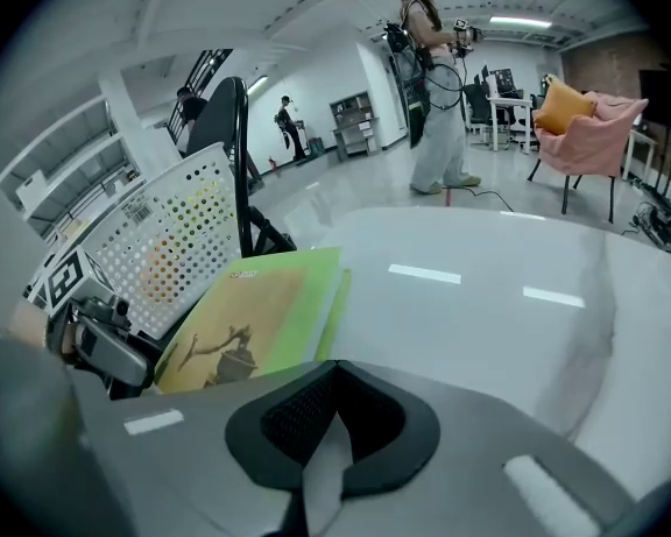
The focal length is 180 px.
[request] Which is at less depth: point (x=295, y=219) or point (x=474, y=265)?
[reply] point (x=474, y=265)
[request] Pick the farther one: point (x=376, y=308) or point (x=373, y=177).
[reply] point (x=373, y=177)
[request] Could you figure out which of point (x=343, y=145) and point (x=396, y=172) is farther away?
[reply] point (x=343, y=145)
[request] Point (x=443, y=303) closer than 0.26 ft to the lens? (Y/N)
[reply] N
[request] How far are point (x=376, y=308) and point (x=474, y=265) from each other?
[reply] 0.3 ft
